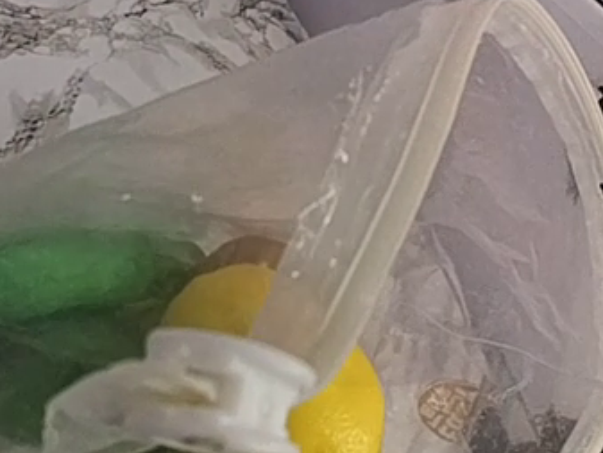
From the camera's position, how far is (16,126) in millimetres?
315

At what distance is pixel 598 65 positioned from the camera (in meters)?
0.424

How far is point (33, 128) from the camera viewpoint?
0.323 metres

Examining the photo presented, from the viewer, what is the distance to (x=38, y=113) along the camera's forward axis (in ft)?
1.088

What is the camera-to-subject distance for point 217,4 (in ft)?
1.814
